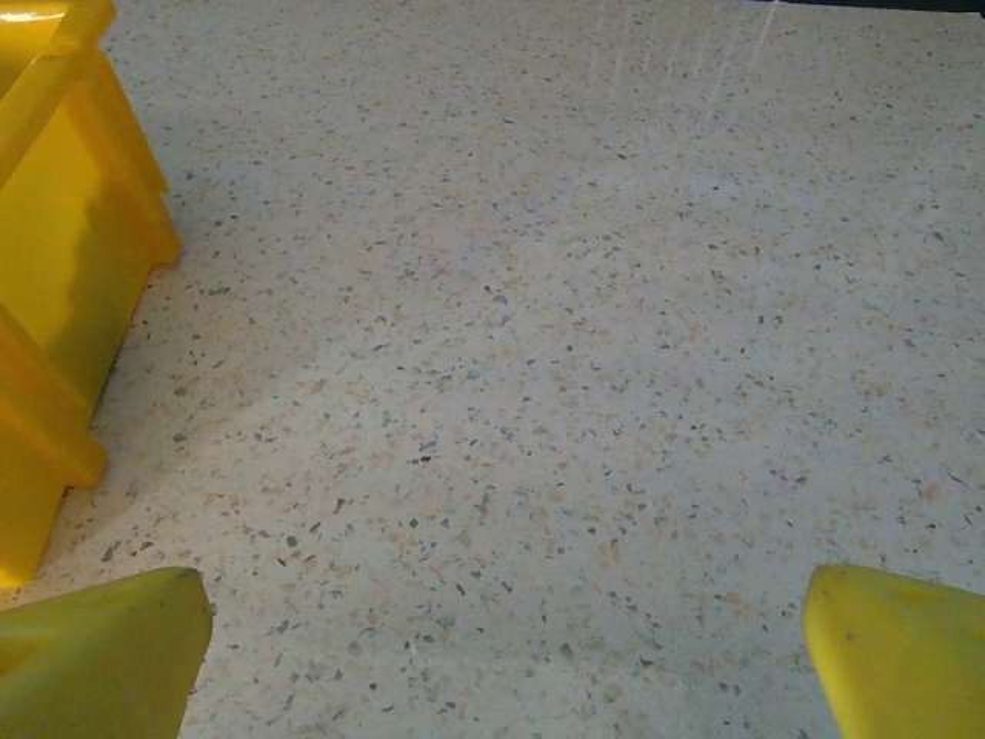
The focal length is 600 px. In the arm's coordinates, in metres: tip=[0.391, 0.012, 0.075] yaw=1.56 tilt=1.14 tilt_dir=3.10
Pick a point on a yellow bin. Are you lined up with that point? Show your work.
Yellow bin: pixel (62, 293)
Going straight down, the gripper lands at: (489, 688)
Gap right in the picture ≈ -0.119 m
Gap up in the picture ≈ 0.089 m
Picture right, in the arm's axes = (cos(yaw), sin(yaw)) = (cos(1.56), sin(1.56)) = (0.011, 1.000)
Picture up, in the arm's axes = (-sin(yaw), cos(yaw)) = (-1.000, 0.011)
Move = gap right * picture right + gap up * picture up = -0.119 * (0.011, 1.000) + 0.089 * (-1.000, 0.011) = (-0.090, -0.118) m
Target = tip + move = (0.391, 0.012) + (-0.090, -0.118) = (0.301, -0.106) m
Distance to move = sqrt((-0.090)^2 + (-0.118)^2) = 0.148 m
Lined up (within 0.02 m)? 0.148 >= 0.02, so no
